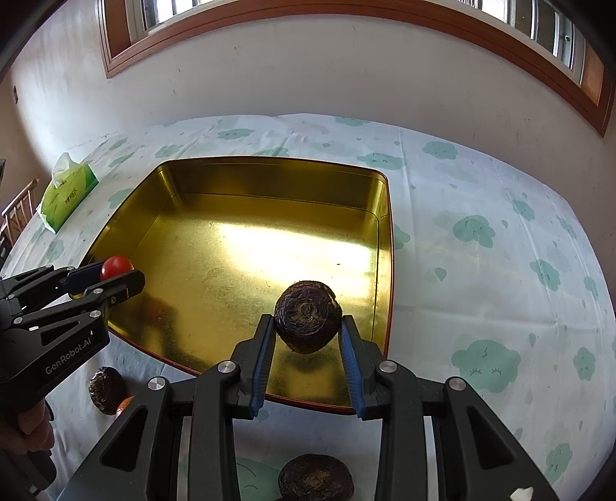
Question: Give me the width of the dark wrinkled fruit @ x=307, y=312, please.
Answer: 0.034 m

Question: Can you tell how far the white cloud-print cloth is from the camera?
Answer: 0.161 m

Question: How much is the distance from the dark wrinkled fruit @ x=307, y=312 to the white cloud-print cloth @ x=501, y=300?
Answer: 0.184 m

